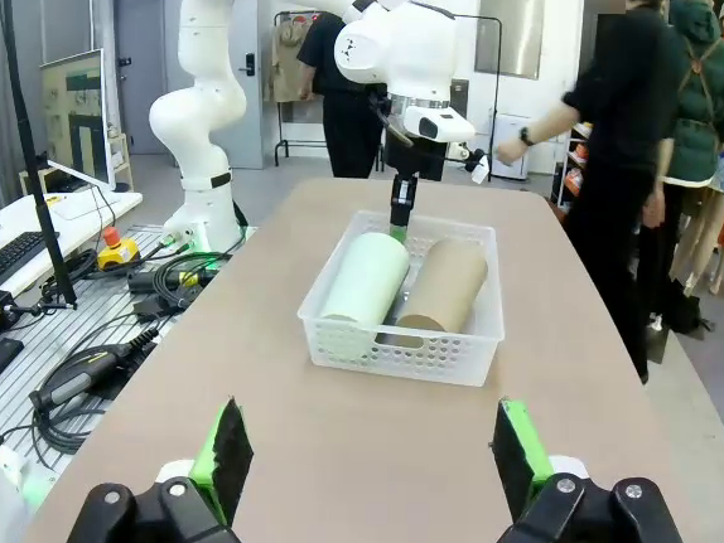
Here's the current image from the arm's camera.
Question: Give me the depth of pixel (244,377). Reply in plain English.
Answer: Along the camera's viewing axis, pixel (244,377) is 19.2 inches out.

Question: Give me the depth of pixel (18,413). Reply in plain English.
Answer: Along the camera's viewing axis, pixel (18,413) is 22.6 inches out.

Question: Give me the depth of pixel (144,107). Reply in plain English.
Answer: Along the camera's viewing axis, pixel (144,107) is 166.3 inches out.

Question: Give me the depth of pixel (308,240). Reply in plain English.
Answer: Along the camera's viewing axis, pixel (308,240) is 31.3 inches out.

